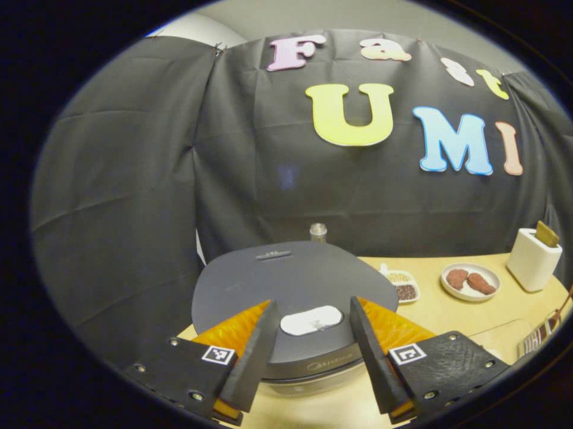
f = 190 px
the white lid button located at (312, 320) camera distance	13.9cm.
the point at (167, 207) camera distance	67.1cm.
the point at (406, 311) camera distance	31.3cm.
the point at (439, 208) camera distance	55.8cm.
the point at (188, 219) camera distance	75.9cm.
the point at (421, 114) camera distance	50.3cm.
